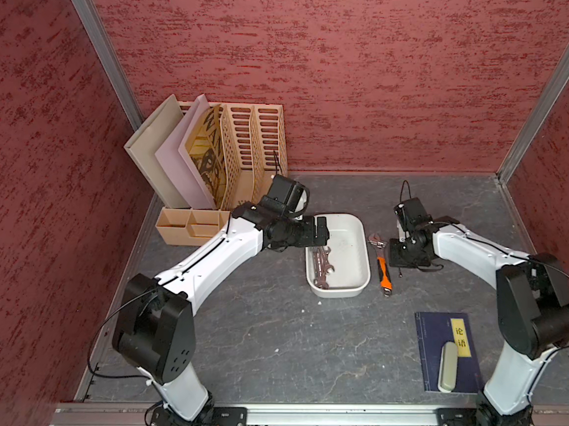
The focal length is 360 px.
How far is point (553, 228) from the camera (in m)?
1.014
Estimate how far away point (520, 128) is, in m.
1.120
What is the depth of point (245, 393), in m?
0.801
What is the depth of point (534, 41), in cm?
91.5
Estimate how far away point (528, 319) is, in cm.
49.4
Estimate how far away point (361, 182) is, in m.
1.216
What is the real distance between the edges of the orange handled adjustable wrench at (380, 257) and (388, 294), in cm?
10.7
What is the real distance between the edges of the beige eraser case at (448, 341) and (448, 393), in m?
0.111
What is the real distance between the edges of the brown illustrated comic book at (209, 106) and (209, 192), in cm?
24.0
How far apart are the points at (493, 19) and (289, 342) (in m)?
0.928
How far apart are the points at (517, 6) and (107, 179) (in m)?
1.114
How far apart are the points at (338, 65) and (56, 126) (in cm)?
67.6
